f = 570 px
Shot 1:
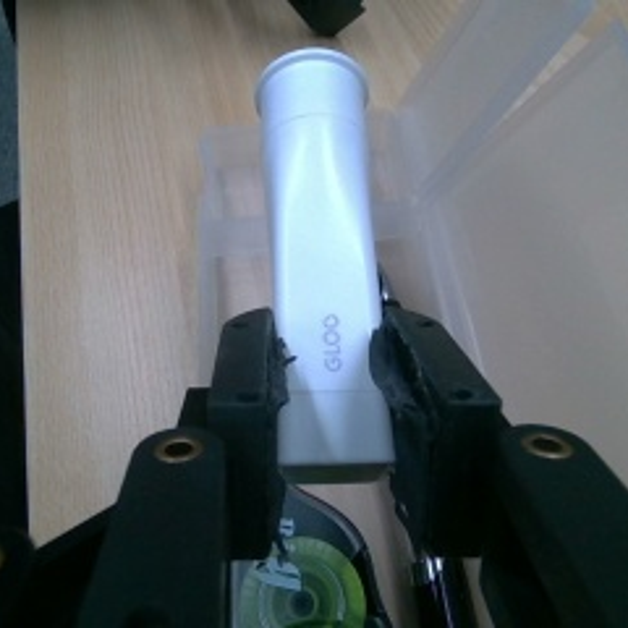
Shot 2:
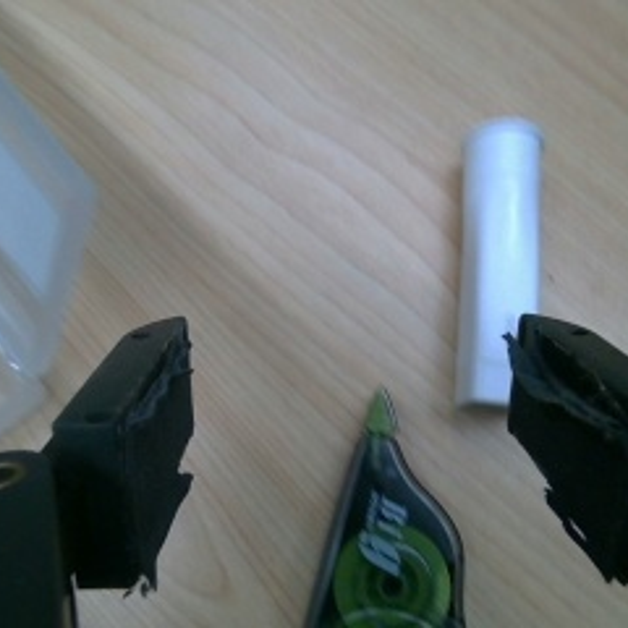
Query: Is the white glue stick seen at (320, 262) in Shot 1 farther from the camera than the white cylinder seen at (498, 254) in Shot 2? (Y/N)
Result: N
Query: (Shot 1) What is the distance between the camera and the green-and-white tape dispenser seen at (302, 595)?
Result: around 5.5 inches
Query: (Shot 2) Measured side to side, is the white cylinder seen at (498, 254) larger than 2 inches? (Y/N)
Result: N
